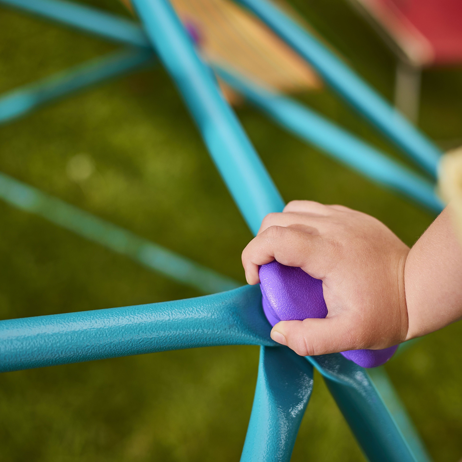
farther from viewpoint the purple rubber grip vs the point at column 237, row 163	point at column 237, row 163
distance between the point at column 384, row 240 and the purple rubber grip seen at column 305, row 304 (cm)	8
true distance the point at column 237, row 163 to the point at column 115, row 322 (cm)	18
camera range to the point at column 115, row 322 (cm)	41
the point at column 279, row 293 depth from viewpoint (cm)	42
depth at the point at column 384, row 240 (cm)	46
